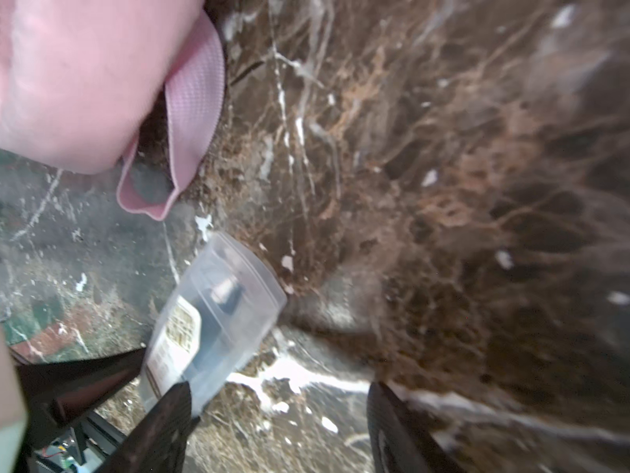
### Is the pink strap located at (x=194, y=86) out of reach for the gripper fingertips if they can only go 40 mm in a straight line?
Yes

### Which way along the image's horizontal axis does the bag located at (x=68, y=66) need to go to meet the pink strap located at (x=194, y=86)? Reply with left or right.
right

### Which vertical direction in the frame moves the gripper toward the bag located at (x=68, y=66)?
up

